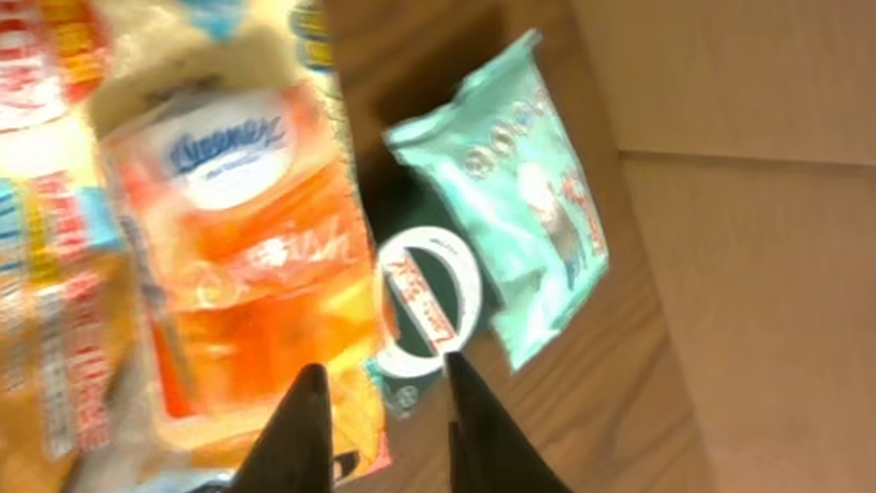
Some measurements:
Query: The teal pack @ [485, 148] is where the orange pack @ [262, 287] needs to go. Does it have to move closer to the camera or farther from the camera?
Result: farther
Query: Going by the picture alone, is the orange pack @ [262, 287] up or down from the teal pack @ [485, 148]? One word.
Result: down
Query: is the teal pack @ [485, 148] left or right of the packet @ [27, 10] in this picture?
Result: right
Query: The orange pack @ [262, 287] is where the packet has to end up. Which way does it move, left or right?
Result: right
Query: If the robot picked up the teal pack @ [485, 148] and set it down at the packet, would the object move farther from the camera or closer to the camera?
Result: closer
Query: For moving the orange pack @ [262, 287] to the packet, state the direction in the image: up or down.
Result: up
